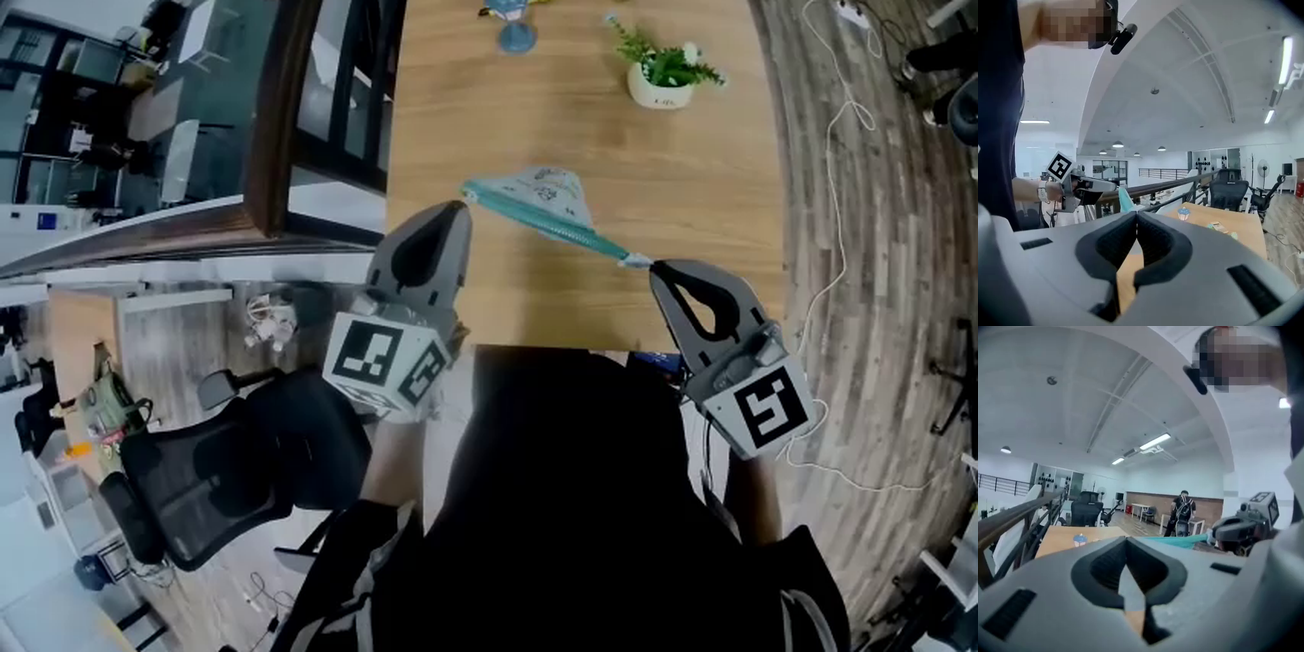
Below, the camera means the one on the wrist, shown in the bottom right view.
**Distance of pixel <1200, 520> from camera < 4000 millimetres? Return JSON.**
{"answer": true}

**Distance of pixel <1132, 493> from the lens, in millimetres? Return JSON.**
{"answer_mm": 5690}

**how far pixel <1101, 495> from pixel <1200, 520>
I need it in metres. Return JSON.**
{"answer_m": 4.91}

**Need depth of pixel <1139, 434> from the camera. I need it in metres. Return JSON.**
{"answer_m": 3.34}

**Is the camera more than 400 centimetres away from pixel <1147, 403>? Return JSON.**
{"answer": false}

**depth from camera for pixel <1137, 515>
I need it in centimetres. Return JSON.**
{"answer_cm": 499}

